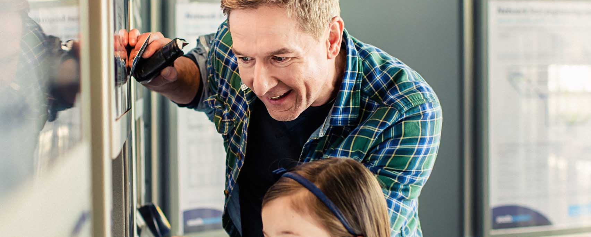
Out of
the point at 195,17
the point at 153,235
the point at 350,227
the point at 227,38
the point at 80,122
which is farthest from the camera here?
the point at 195,17

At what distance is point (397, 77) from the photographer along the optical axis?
4.34ft

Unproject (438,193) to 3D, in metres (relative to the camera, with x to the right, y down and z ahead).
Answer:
(0.92, 0.49, 4.07)

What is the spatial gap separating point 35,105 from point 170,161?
2.84 metres

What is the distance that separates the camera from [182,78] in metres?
1.55

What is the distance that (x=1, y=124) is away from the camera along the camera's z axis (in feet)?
1.19

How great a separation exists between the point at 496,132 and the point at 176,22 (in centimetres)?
179

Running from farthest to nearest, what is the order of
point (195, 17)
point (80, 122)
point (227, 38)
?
point (195, 17), point (227, 38), point (80, 122)

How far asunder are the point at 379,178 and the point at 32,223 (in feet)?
3.00

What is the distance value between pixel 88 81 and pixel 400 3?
11.5ft

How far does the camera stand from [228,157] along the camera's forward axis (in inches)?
54.8

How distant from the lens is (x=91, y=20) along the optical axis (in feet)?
2.08

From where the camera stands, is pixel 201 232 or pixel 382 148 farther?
pixel 201 232

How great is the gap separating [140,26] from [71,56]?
242 cm

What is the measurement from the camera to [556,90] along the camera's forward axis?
137 inches

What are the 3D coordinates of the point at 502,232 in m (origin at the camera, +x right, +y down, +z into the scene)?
(1.08, 0.60, 3.33)

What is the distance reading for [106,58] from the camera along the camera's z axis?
646 mm

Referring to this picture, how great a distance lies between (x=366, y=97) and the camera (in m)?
1.31

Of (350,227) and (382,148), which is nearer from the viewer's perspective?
(350,227)

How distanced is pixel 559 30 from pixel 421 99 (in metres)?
2.47

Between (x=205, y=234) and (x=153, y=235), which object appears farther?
(x=205, y=234)

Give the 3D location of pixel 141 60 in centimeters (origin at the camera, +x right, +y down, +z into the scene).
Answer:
(-34, -13, 130)

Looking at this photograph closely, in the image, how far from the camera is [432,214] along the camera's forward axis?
13.4 feet
